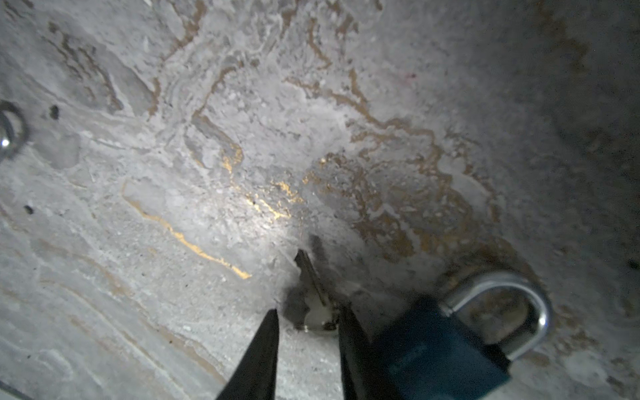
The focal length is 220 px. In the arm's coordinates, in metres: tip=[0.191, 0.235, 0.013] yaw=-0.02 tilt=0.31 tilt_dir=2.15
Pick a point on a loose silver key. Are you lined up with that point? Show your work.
Loose silver key: at (313, 298)
Spot straight below the gripper: (307, 316)
Offset right in the picture: about 0.003 m
Offset up in the picture: about 0.009 m
Picture right, in the arm's axes = (cos(yaw), sin(yaw)) = (cos(-0.02), sin(-0.02)) = (1.000, -0.020)
Picture up, in the arm's axes = (-sin(yaw), cos(yaw)) = (0.020, 1.000)
Move = offset right * picture right + offset up * picture up = 0.003 * (1.000, -0.020) + 0.009 * (0.020, 1.000) = (0.003, 0.009) m
New position = tip + move = (0.191, 0.235) + (0.003, 0.009) = (0.194, 0.244) m
Length of the move = sqrt(0.003^2 + 0.009^2) = 0.009 m
Lined up (within 0.02 m)? 0.009 < 0.02, so yes
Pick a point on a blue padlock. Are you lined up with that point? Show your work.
Blue padlock: at (440, 345)
Spot straight below the gripper: (307, 316)
Offset right in the picture: about 0.050 m
Offset up in the picture: about 0.004 m
Picture right, in the arm's axes = (cos(yaw), sin(yaw)) = (cos(-0.02), sin(-0.02)) = (1.000, -0.020)
Picture up, in the arm's axes = (-sin(yaw), cos(yaw)) = (0.020, 1.000)
Move = offset right * picture right + offset up * picture up = 0.050 * (1.000, -0.020) + 0.004 * (0.020, 1.000) = (0.050, 0.003) m
New position = tip + move = (0.191, 0.235) + (0.050, 0.003) = (0.241, 0.238) m
Length of the move = sqrt(0.050^2 + 0.003^2) = 0.050 m
Lined up (within 0.02 m)? 0.050 >= 0.02, so no
